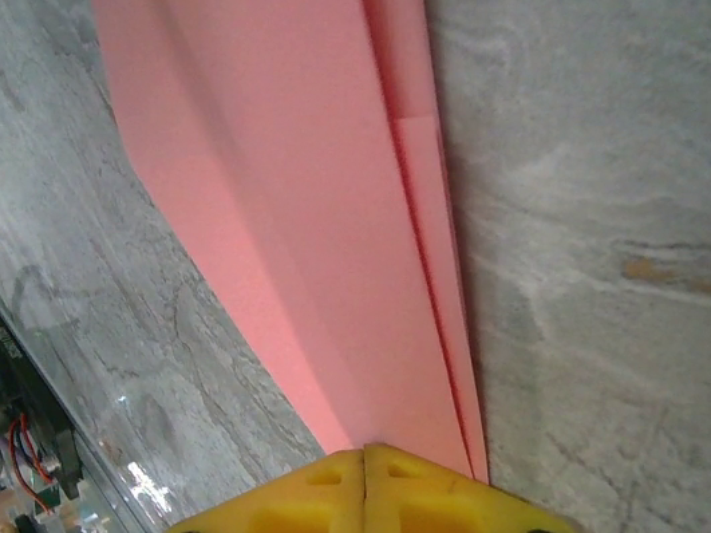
In camera coordinates, the long folded paper at column 307, row 196 has a depth of 3 inches.
In camera coordinates, the spot at pixel column 111, row 484 has a depth of 11 inches.
In camera coordinates, the spot at pixel column 236, row 508 has a depth of 3 inches.
